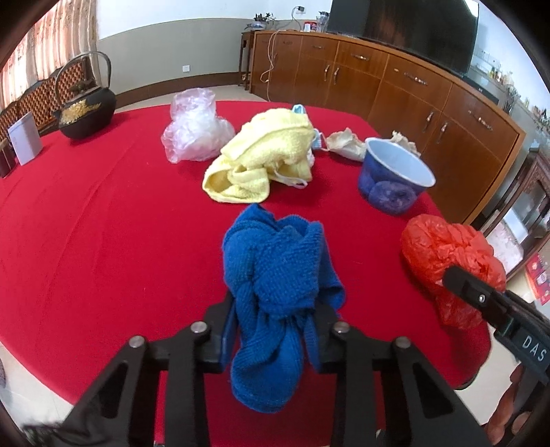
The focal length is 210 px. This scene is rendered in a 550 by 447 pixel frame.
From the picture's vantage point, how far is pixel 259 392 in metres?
0.08

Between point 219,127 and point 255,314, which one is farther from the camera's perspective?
point 219,127

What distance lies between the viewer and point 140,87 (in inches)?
64.77

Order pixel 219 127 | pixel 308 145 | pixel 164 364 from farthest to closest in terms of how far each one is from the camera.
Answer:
pixel 219 127 > pixel 308 145 > pixel 164 364

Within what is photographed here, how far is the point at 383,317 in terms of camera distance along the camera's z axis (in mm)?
127

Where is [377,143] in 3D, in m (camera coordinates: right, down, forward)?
(0.126, -0.104, 0.200)

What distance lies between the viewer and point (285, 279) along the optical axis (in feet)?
0.31

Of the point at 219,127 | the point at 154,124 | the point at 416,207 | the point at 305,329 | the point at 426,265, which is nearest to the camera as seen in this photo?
the point at 305,329

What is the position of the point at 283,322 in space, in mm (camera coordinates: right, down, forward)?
(8, 43, 97)

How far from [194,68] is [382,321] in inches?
110.79

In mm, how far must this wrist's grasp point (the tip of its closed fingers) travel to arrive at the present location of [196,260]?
55

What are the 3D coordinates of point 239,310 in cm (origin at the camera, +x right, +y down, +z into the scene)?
(-1.4, 3.6, 9.4)

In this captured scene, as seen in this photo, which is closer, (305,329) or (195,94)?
(305,329)

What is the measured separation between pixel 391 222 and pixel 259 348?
0.582 ft

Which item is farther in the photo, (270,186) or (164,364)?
(270,186)

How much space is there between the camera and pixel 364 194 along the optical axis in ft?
0.67

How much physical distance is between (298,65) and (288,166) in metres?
1.62

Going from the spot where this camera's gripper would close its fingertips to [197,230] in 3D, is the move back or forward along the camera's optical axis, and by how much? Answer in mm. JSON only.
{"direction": "forward", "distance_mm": 29}

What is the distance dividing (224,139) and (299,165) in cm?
8.4

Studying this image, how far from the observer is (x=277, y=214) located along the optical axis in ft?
0.58

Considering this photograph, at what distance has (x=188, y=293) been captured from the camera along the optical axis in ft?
0.42

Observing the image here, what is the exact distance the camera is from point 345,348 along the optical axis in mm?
66

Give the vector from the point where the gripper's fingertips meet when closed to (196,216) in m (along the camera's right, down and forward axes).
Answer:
(-0.060, -0.049, 0.038)

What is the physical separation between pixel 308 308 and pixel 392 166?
0.697 ft

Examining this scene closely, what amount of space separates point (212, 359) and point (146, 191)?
18.0 cm

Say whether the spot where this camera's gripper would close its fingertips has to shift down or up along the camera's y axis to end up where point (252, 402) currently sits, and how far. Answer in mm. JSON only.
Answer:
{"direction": "down", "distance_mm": 43}

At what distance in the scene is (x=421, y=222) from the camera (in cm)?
13.1
